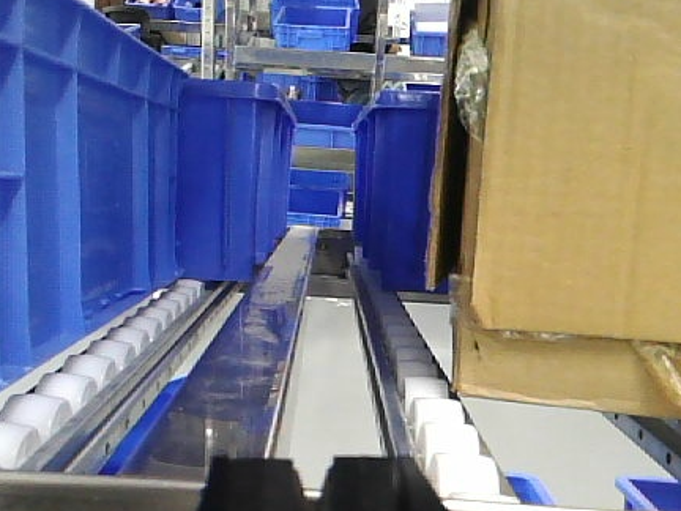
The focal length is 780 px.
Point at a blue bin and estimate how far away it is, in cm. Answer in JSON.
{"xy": [237, 123], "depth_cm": 65.7}
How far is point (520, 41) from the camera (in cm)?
33.9
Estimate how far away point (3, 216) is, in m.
0.307
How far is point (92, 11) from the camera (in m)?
0.401
